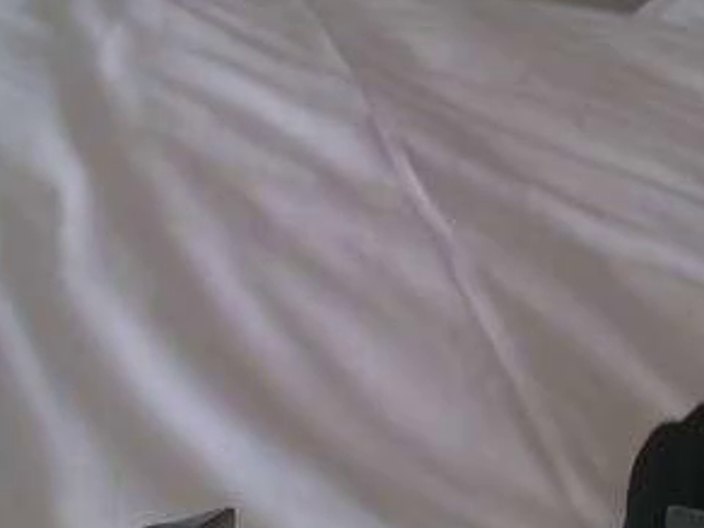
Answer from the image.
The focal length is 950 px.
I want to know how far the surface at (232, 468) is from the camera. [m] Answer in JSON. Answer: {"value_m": 0.337}
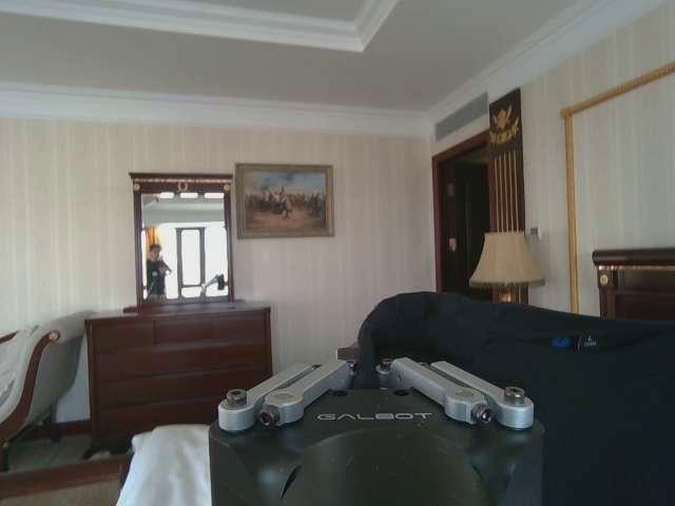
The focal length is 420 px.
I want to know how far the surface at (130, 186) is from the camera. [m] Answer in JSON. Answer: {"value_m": 3.062}
